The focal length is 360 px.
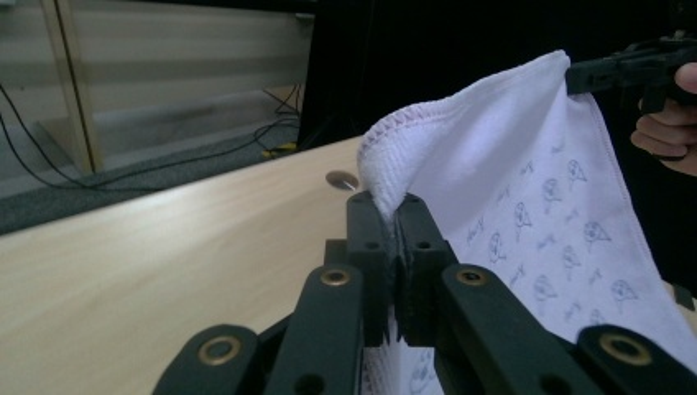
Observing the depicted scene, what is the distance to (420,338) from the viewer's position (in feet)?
0.276

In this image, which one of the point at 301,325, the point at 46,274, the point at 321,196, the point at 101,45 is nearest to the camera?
the point at 301,325

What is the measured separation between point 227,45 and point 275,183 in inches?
49.51

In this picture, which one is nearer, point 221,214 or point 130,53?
point 221,214

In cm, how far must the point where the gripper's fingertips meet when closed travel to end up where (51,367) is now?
27.0

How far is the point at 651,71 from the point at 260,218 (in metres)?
0.390

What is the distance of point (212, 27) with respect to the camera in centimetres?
139.1

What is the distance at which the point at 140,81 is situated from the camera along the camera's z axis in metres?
1.302

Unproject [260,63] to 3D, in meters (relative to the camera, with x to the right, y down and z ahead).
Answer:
(-0.414, -0.631, 1.670)

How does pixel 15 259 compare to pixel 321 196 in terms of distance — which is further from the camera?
pixel 321 196

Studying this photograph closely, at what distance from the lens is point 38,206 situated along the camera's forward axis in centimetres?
115.0

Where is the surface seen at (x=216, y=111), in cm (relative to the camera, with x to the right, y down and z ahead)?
(-64.3, -42.0, 172.6)

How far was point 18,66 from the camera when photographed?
1.010 m

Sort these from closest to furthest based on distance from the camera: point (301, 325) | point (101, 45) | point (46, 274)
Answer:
1. point (301, 325)
2. point (46, 274)
3. point (101, 45)

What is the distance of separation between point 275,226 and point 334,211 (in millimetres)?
83

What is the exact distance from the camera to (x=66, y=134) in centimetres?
123.9

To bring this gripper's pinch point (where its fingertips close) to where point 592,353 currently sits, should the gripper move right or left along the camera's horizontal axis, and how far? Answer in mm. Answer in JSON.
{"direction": "right", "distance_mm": 28}

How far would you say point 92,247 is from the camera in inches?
12.68

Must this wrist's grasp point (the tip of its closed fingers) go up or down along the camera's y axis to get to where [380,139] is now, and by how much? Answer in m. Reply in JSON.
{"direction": "up", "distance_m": 0.030}

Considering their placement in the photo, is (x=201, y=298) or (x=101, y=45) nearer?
(x=201, y=298)

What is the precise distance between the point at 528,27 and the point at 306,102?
33.60 inches

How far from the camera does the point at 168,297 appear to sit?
0.305m

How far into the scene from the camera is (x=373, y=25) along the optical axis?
136.5 cm

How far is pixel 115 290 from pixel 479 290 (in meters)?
0.322

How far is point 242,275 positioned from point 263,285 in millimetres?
23

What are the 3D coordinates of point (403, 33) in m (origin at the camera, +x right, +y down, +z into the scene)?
(0.202, -0.605, 1.311)

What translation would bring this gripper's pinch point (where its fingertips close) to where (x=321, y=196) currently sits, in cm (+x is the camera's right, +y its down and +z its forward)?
(-4.6, -0.9, 35.8)
